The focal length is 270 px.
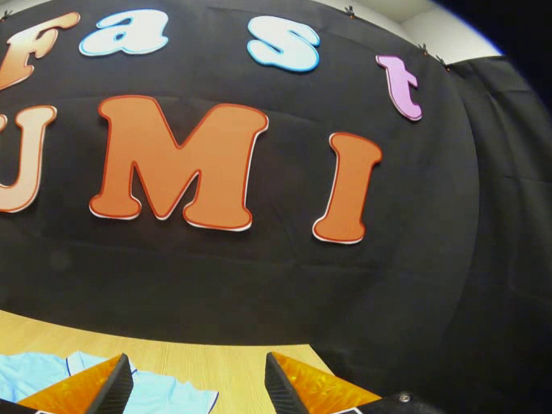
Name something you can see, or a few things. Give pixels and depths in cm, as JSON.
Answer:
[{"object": "wooden table", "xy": [233, 369], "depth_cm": 49.0}]

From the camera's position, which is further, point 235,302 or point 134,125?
point 235,302

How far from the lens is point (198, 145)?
1.664 ft

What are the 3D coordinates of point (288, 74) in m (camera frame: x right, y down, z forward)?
(0.057, -0.365, 0.561)

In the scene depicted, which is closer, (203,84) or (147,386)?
(147,386)

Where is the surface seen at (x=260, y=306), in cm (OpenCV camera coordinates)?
(-2.9, 28.1, 61.1)

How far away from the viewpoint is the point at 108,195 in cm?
45.7

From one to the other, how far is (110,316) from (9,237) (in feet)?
1.21

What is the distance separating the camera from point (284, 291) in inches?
24.43

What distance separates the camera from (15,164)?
14.89 inches

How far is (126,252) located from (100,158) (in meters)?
0.25

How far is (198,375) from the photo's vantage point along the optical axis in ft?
1.43

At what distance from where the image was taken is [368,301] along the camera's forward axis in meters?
0.69

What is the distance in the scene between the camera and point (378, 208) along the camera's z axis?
2.162 ft

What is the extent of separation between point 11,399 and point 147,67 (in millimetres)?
835

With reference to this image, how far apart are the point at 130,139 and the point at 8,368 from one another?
634mm

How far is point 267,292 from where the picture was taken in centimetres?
60.7

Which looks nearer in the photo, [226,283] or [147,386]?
[147,386]
